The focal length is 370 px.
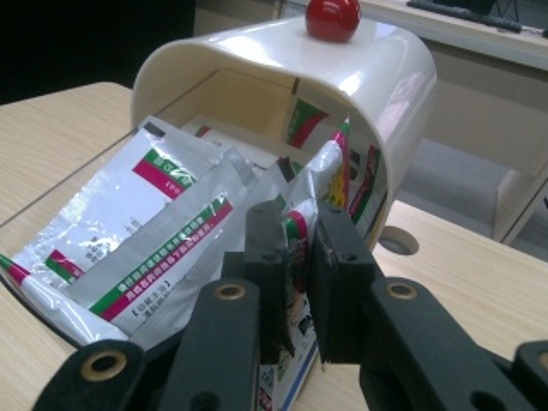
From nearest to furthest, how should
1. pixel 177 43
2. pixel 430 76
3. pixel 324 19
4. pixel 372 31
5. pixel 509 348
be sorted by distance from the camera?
pixel 177 43 < pixel 324 19 < pixel 372 31 < pixel 430 76 < pixel 509 348

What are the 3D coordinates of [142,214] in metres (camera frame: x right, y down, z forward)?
(-0.053, 0.004, 0.148)

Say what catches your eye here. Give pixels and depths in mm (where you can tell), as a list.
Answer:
- white box [375,77]: 153 mm
- red knob [333,16]
- packet [298,226]: 92 mm

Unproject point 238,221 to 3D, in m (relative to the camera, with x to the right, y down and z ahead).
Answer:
(-0.012, 0.006, 0.130)

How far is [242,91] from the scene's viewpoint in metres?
0.220

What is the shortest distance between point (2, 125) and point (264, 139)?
1.408ft

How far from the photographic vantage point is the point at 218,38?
15.0 cm

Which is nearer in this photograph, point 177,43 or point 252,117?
point 177,43

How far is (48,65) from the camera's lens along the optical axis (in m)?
0.958

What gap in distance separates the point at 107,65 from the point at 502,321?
3.784ft

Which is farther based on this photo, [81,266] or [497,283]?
[497,283]

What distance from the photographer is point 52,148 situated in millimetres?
438

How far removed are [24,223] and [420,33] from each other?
1.413 m

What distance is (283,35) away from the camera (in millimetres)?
169

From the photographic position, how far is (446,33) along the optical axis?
1241 millimetres

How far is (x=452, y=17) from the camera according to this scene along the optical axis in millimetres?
1344

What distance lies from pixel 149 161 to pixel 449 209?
1.688 m

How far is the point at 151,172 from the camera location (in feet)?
0.515
